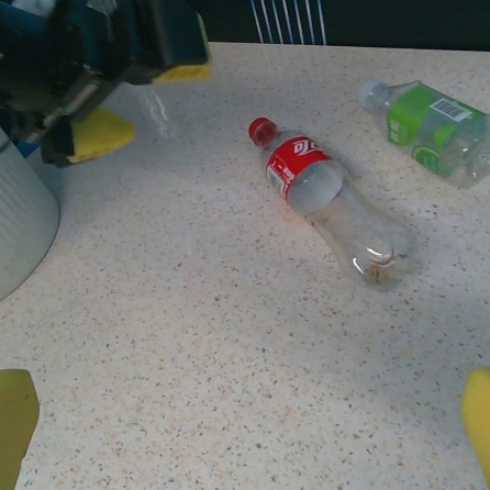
### How far apart sideways are the gripper tips and the red-labelled bottle at (369, 243), and in what direction?
10.4 centimeters to the right

### Along the gripper's pointing direction, how far is the fingertip plane from the red-labelled bottle at (369, 243)?
approx. 24.8 centimeters

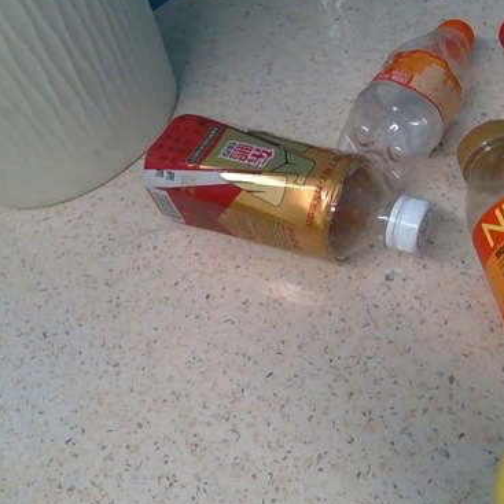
### How far apart sideways are the gripper tips and the orange cap at (455, 24), and in what direction?
16.8 centimeters to the right

### Along the gripper's pointing direction, how far is the fingertip plane from the orange cap at (455, 24)?
approx. 36.1 centimeters

